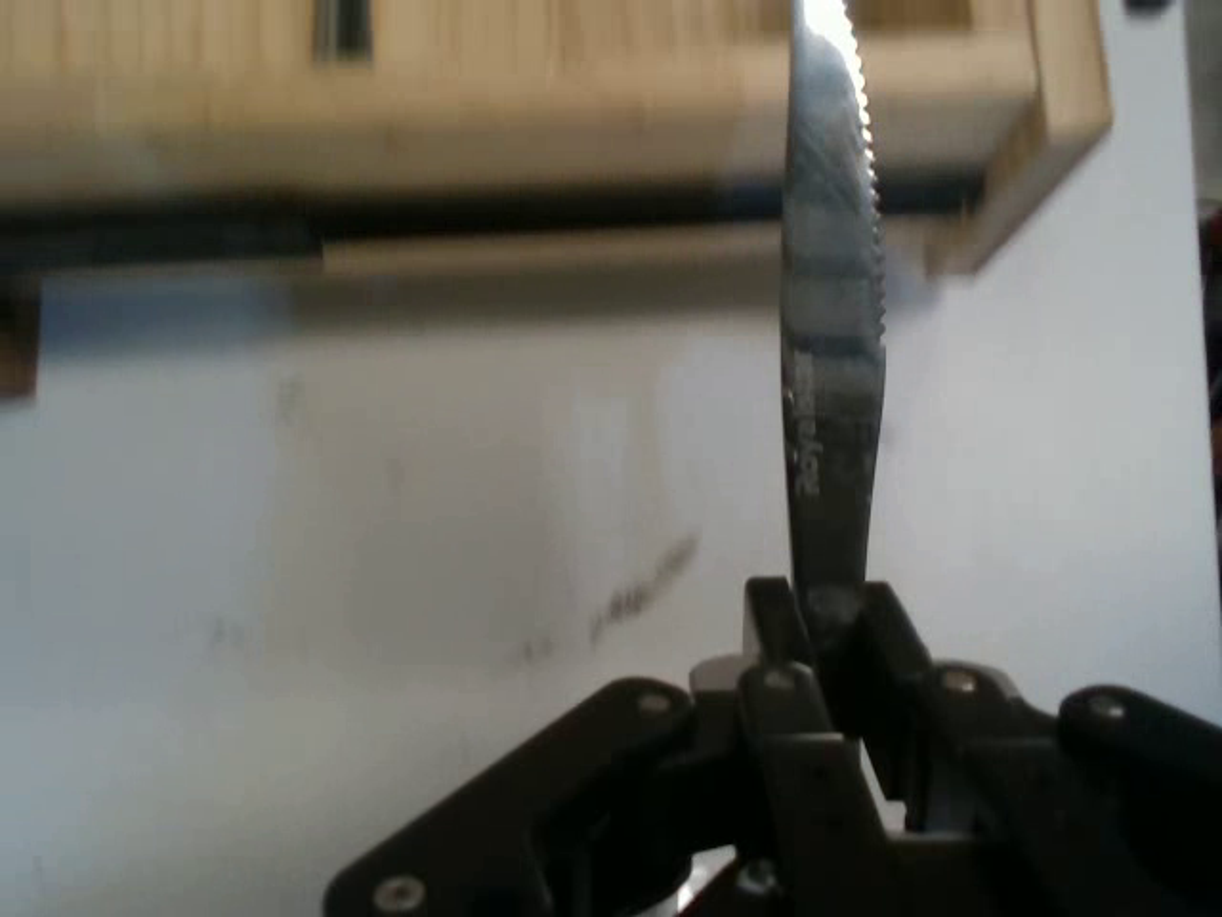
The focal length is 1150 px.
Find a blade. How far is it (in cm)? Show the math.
Pixel: (837, 287)
Opposite edges: (779, 301), (883, 301)
Size in pixels = 883 - 779 = 104 px
True size ≈ 1.4 cm
Distance from the camera = focal length * true size / size in pixels = 1150 * 1.4 / 104 = 15.5 cm
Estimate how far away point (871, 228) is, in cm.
16.4
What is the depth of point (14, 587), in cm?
35.1
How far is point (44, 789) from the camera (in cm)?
34.0
